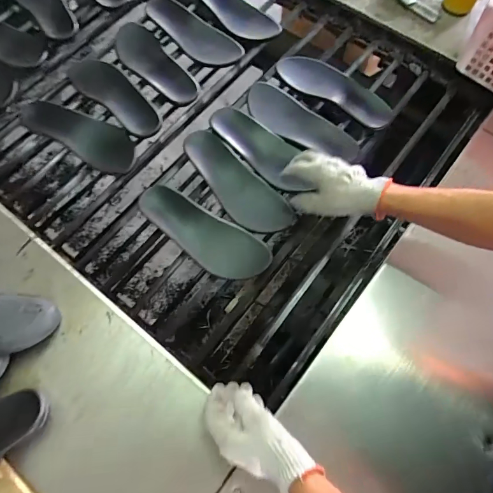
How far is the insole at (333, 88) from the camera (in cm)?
74.1
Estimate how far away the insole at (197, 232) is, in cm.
61.8
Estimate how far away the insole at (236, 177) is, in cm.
65.8
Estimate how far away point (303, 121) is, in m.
0.681
